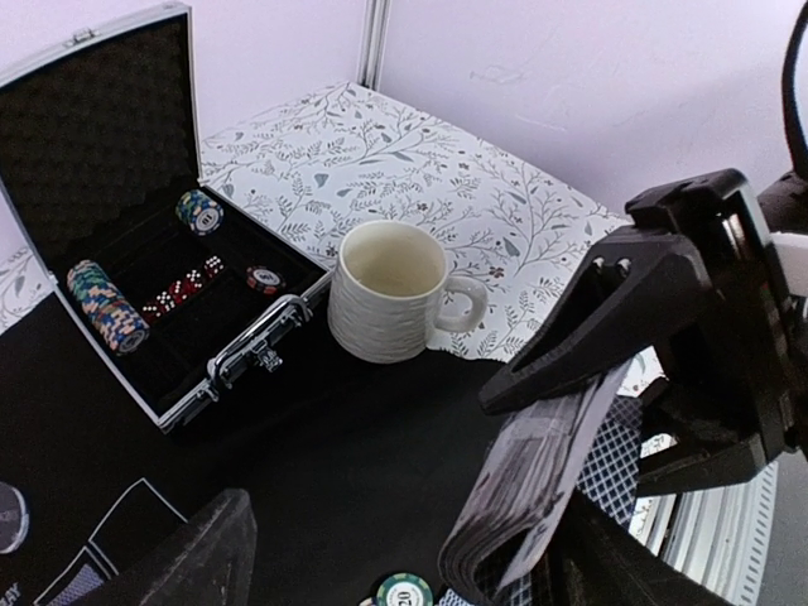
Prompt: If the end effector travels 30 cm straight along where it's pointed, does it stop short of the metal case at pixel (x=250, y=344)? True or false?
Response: False.

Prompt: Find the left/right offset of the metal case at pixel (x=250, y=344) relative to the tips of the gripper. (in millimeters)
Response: 117 mm to the left.

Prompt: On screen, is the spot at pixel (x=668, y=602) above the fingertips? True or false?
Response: False.

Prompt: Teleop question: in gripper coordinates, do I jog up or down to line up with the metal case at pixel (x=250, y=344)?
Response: Down.

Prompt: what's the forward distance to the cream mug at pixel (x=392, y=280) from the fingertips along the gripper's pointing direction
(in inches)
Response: Around 11.3 in.

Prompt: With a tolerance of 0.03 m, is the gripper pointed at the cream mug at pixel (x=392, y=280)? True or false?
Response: False.

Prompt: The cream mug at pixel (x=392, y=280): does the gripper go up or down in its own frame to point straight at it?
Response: Down.

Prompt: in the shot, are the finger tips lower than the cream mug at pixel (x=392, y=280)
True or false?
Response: True.

